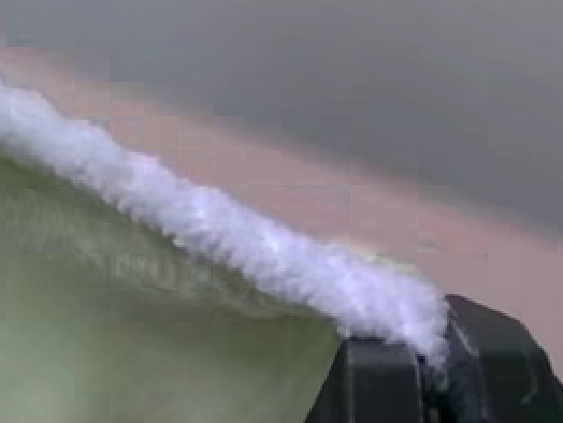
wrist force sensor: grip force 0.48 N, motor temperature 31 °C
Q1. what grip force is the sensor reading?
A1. the grip force is 0.48 N.

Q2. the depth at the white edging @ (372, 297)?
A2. 87 mm

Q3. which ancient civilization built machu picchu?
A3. the inca

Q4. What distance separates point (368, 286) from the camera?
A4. 89 mm

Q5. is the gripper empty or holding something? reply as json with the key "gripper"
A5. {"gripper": "holding something"}

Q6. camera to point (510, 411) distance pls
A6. 69 mm

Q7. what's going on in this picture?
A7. a fuzzy white edge on some pale green material runs down to a black gripper, with a blurry pinkish and grey background behind it.

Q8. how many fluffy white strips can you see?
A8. there's just one.

